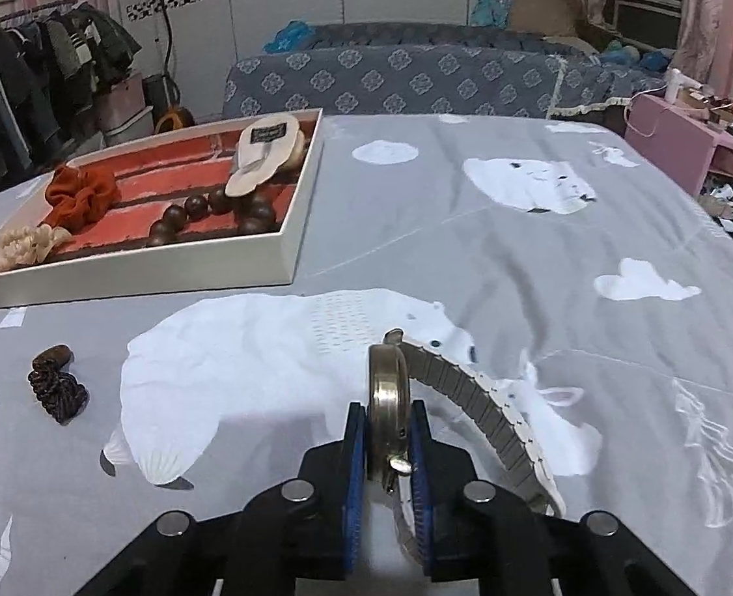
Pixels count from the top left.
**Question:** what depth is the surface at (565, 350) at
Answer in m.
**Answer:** about 0.17 m

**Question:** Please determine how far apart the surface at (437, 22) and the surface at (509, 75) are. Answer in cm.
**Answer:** about 205 cm

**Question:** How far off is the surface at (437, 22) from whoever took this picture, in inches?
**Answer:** about 107 in

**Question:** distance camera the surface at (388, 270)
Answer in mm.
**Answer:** about 226 mm

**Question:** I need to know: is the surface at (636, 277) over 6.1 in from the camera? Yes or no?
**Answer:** yes

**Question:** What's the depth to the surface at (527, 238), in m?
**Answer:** about 0.24 m

